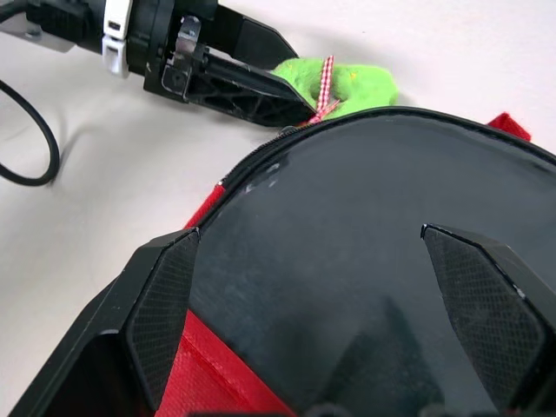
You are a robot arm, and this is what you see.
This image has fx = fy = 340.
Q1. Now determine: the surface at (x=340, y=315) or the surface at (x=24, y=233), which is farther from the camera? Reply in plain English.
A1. Between the surface at (x=340, y=315) and the surface at (x=24, y=233), the one lying at greater depth is the surface at (x=24, y=233).

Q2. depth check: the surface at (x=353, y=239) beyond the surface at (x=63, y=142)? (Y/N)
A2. N

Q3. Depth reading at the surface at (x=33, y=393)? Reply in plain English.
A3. Seen from the camera, the surface at (x=33, y=393) lies at a depth of 5.3 cm.

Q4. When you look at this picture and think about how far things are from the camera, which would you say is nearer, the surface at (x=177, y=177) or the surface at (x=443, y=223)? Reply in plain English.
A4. Between the surface at (x=177, y=177) and the surface at (x=443, y=223), the lens is nearest to the surface at (x=443, y=223).

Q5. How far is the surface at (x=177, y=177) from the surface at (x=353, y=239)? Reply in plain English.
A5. The segment joining the surface at (x=177, y=177) and the surface at (x=353, y=239) has a length of 13.2 cm.

